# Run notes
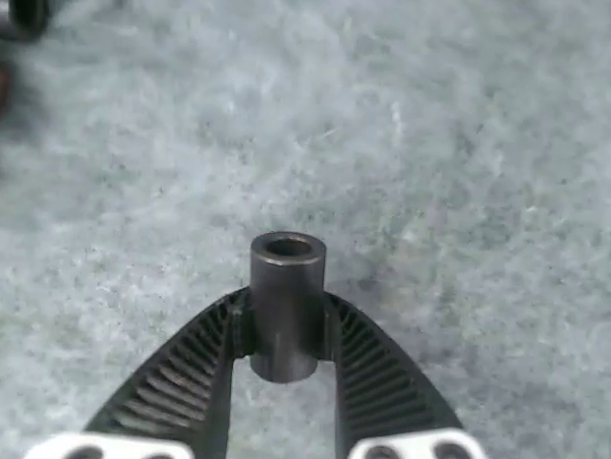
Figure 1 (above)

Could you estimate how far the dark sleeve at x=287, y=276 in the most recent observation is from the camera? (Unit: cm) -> 10 centimetres
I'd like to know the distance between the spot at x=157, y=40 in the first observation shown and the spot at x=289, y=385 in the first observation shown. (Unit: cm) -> 11 centimetres
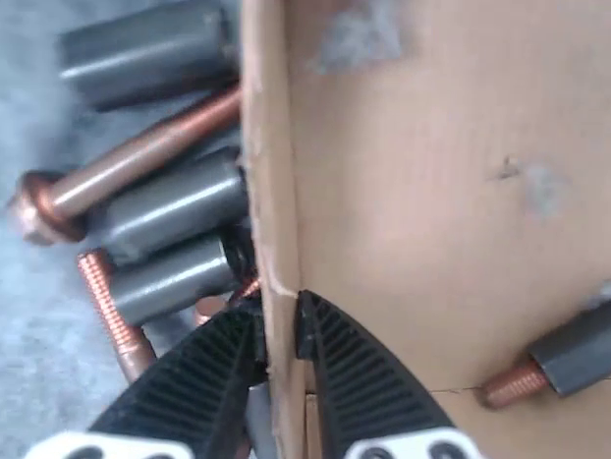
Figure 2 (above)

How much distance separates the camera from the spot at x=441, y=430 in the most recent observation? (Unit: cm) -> 8 centimetres
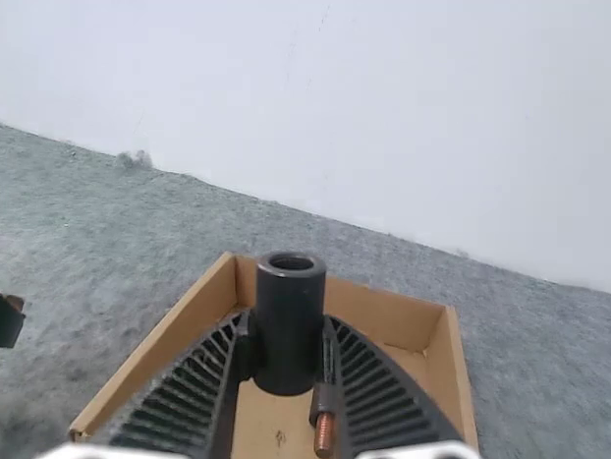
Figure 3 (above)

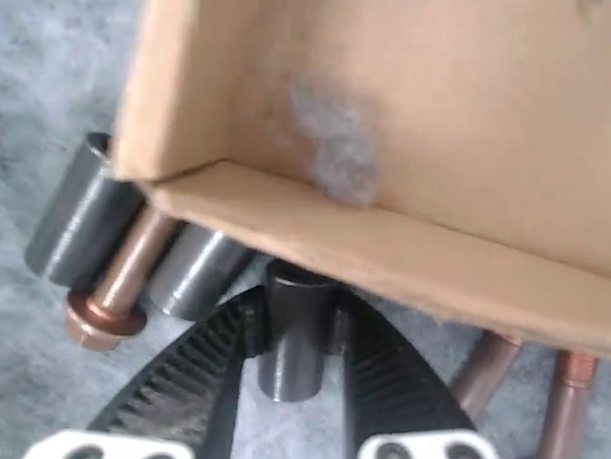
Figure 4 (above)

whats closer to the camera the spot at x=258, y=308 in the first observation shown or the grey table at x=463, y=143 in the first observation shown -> The spot at x=258, y=308 in the first observation shown
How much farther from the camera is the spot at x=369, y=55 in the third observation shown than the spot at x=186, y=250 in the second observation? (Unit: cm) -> 21 centimetres
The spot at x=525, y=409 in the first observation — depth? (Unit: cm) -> 15 centimetres
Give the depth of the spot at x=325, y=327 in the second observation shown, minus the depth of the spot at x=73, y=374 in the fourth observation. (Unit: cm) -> -3 centimetres
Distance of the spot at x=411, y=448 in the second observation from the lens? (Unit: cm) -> 8 centimetres
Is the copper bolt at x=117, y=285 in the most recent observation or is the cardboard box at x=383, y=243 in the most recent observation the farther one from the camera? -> The copper bolt
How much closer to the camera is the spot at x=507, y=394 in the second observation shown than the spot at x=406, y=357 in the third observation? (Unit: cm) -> 13 centimetres
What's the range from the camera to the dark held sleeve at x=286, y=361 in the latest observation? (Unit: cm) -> 12 centimetres
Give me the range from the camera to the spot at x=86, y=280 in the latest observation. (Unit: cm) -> 12 centimetres
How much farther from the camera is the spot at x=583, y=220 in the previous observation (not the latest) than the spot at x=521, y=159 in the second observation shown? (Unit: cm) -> 20 centimetres
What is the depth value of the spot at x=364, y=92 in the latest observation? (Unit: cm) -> 11 centimetres
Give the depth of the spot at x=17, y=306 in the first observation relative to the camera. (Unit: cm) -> 13 centimetres
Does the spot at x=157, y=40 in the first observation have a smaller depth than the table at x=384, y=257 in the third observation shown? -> Yep
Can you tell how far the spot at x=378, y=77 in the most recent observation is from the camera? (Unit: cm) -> 11 centimetres
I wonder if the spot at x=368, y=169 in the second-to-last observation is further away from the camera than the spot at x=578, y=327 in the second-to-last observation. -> Yep
